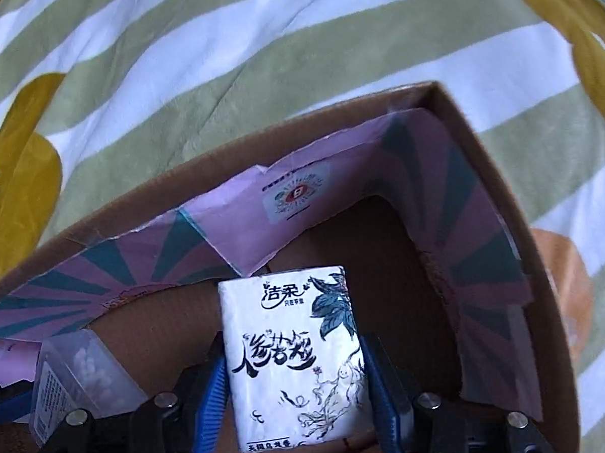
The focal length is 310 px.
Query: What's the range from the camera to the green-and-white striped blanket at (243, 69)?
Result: 193 millimeters
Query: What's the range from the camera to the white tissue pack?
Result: 97 millimeters
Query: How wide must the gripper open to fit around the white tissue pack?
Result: 46 millimeters
